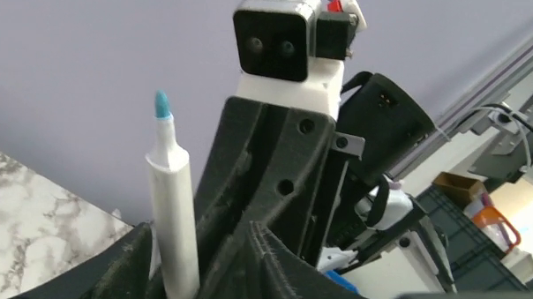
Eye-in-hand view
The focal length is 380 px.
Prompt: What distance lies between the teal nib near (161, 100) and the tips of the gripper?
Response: 6.3 cm, roughly.

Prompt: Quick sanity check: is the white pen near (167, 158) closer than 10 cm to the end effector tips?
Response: yes

